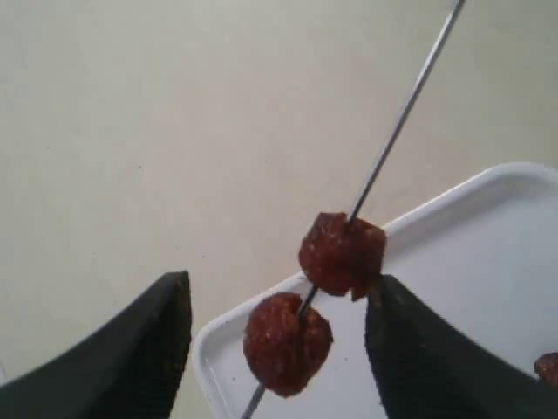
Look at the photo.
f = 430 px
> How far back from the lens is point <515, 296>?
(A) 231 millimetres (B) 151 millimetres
(A)
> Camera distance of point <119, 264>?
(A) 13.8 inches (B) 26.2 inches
(A)
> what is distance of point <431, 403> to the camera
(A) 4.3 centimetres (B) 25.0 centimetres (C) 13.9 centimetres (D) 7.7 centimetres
(D)
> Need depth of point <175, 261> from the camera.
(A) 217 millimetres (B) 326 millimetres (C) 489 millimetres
(B)
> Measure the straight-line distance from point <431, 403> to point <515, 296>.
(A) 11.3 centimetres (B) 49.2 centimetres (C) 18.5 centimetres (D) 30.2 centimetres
(C)
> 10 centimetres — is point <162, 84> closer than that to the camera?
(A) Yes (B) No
(B)
